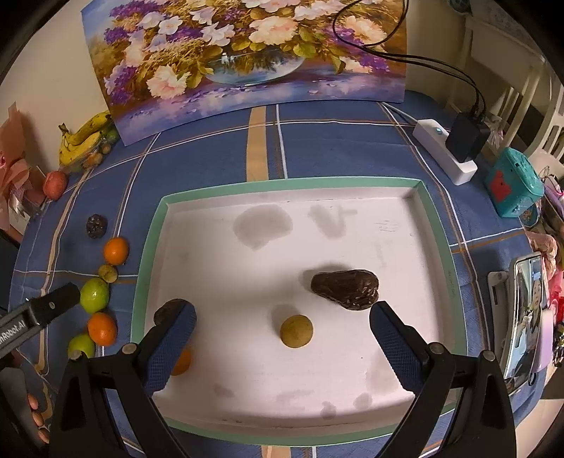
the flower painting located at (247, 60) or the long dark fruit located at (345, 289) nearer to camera the long dark fruit
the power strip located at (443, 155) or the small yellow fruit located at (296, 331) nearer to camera the small yellow fruit
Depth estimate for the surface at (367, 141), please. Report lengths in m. ~0.260 metres
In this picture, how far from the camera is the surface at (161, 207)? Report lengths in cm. ~21.2 centimetres
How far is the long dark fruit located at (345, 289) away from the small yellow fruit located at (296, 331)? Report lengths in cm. ~4.8 centimetres
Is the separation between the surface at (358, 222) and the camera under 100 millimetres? no
